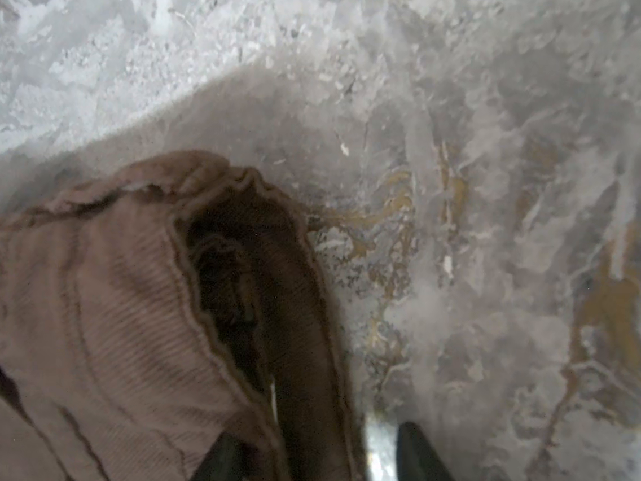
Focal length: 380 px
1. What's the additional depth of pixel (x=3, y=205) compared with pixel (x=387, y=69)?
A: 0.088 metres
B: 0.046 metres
A
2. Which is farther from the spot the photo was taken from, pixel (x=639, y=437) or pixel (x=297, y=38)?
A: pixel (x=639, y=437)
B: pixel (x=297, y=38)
B
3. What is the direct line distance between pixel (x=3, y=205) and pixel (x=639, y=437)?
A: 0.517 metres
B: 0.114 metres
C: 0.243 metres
C
